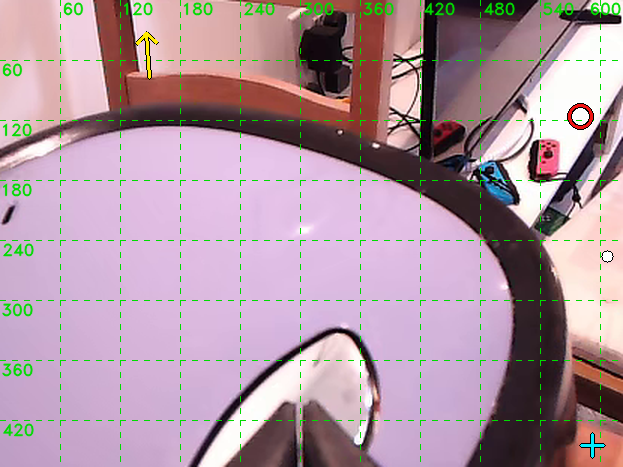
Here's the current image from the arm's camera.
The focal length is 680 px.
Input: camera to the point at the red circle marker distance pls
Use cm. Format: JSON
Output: {"result_cm": 105.2}
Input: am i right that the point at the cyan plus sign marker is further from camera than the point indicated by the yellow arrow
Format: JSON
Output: {"result": false}
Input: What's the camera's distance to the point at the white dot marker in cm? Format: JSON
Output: {"result_cm": 74.1}
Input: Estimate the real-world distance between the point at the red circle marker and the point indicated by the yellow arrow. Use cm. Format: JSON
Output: {"result_cm": 66.4}
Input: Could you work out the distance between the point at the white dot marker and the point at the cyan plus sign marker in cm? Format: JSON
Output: {"result_cm": 45.4}
